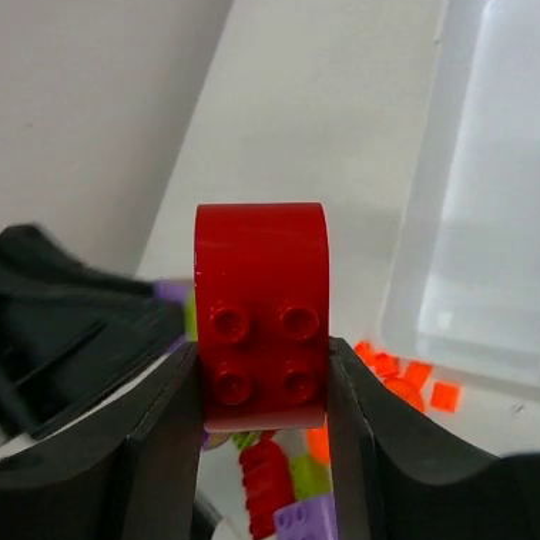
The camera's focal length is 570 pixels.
Question: Can I get the width of the red brick seen at (261,307)?
Answer: 31 mm.

Question: How long would the red brick seen at (261,307) be if I held it up to a ruler?
Answer: 56 mm.

Question: Range to the red brick seen at (261,307)?
Answer: 133 mm.

